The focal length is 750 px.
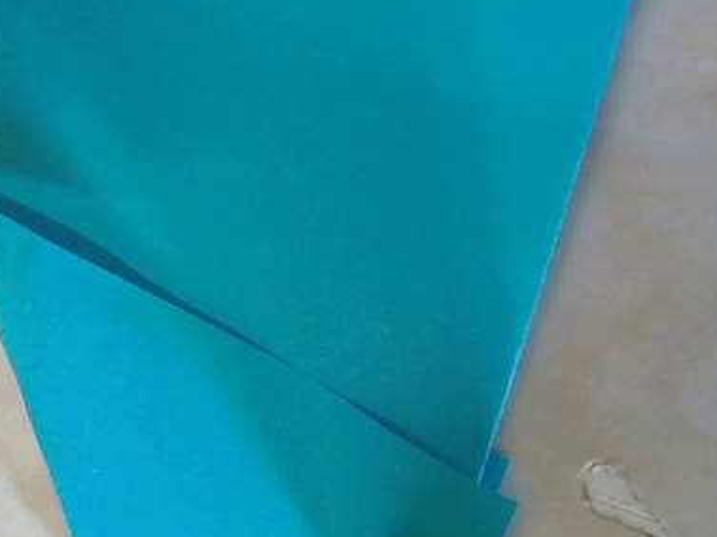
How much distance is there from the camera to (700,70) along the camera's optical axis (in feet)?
0.246

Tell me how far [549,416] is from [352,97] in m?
0.044

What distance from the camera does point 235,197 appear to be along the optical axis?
10.0cm

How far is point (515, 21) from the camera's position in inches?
3.26

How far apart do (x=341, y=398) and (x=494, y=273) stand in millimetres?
25

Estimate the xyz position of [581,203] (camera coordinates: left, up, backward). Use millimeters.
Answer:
(-24, 7, -80)

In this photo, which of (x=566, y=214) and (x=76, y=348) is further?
(x=76, y=348)

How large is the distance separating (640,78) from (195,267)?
61 mm

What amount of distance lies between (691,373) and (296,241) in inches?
1.94

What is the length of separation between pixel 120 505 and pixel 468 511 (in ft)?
0.181

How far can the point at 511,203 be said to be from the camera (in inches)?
3.29

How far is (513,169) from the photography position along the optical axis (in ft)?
0.274

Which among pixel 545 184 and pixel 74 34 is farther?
pixel 74 34

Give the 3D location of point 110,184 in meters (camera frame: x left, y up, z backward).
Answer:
(0.036, 0.012, -0.109)

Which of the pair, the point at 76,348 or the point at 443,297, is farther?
the point at 76,348

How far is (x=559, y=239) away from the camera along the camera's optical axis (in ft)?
0.268

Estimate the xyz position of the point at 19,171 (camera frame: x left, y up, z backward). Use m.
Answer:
(0.052, 0.015, -0.117)

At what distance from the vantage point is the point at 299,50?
3.73 inches

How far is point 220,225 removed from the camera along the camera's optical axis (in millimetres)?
101

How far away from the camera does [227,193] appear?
0.100 m

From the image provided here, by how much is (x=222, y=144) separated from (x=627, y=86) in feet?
0.168
